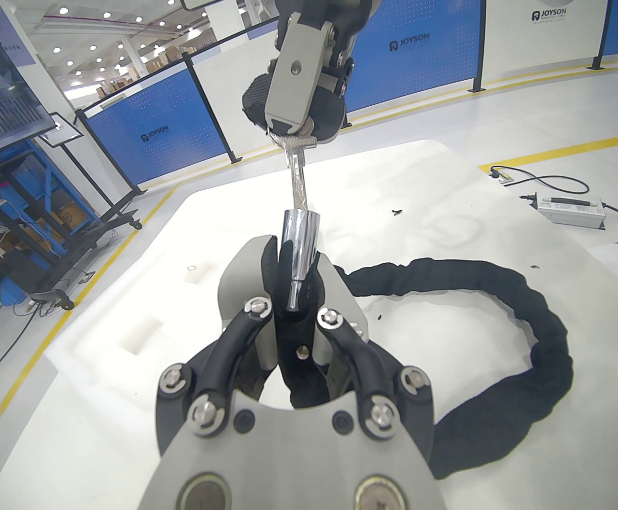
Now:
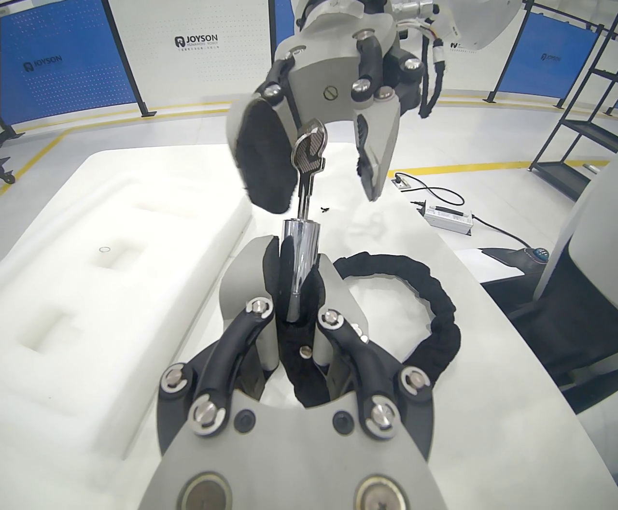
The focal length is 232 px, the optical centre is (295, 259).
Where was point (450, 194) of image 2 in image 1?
[568, 182]
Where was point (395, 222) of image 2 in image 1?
[490, 215]
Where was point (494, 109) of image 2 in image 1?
[603, 76]
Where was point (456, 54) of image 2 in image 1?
[543, 26]
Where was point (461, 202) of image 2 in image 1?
[585, 189]
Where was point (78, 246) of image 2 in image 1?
[173, 266]
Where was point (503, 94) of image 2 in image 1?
[611, 58]
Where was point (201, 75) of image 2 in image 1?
hidden
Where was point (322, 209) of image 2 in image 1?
[394, 212]
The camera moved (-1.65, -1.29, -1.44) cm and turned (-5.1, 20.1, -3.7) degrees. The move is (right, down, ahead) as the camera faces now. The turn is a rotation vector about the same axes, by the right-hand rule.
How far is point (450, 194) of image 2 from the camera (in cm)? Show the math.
Match in image 1: (568, 182)
Lens distortion: too large to triangulate
Estimated depth ≈ 155.3 cm
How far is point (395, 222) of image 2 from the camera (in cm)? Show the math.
Match in image 1: (490, 215)
Lens distortion: too large to triangulate
Estimated depth ≈ 35.4 cm
